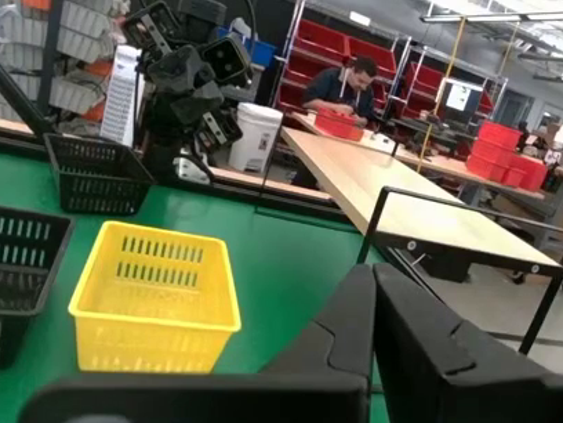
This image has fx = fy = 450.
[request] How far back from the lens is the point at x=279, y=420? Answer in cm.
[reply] 3.7 cm.
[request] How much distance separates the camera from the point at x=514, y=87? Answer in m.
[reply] 4.425 m.
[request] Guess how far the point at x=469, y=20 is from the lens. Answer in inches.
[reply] 170.2 in.
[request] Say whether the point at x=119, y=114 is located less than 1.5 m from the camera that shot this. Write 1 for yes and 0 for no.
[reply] 0
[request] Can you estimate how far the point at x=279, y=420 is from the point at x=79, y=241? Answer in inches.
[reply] 19.6 in.
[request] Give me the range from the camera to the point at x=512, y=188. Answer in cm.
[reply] 277.0 cm.
